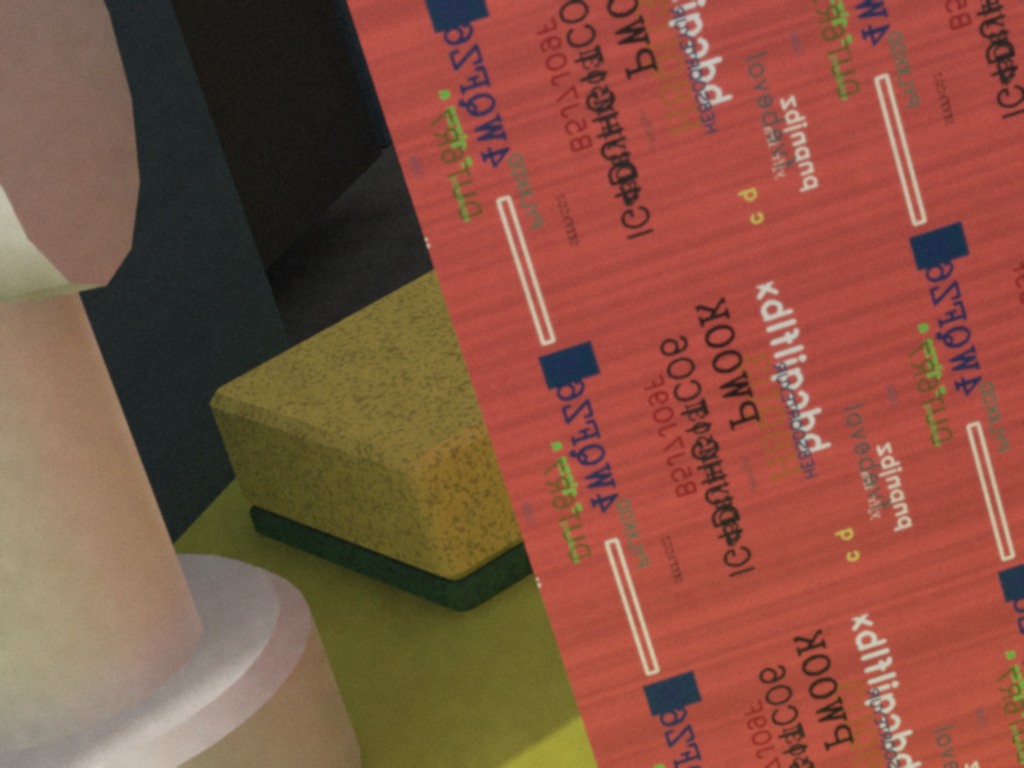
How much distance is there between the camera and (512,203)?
1.498 ft

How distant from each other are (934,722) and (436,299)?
190mm

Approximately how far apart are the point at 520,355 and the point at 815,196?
1.81 inches

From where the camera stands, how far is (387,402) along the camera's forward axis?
0.615m

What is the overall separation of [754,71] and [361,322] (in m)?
0.213

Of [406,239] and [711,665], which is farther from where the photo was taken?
[406,239]

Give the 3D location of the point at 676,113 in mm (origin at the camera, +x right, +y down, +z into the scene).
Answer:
(22, -36, 455)

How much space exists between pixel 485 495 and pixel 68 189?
127mm

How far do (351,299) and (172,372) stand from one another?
0.319ft

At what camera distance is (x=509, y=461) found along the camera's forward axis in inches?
18.52

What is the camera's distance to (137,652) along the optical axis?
523 mm

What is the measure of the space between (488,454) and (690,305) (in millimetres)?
135

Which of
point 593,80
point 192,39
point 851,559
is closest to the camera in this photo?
point 593,80

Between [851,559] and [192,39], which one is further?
[192,39]

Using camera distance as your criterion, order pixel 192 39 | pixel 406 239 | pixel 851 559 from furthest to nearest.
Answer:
pixel 406 239 → pixel 192 39 → pixel 851 559

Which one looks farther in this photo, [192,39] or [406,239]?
[406,239]

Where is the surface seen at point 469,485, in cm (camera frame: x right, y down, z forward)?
(-0.7, 1.8, 59.4)

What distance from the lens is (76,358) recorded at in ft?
1.682

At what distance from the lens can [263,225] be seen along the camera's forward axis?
74.7 centimetres

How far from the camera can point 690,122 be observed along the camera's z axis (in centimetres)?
45.5

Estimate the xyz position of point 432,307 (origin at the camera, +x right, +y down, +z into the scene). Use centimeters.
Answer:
(-1.5, -1.5, 65.1)

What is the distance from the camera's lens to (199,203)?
2.233ft

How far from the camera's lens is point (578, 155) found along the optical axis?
0.455 m
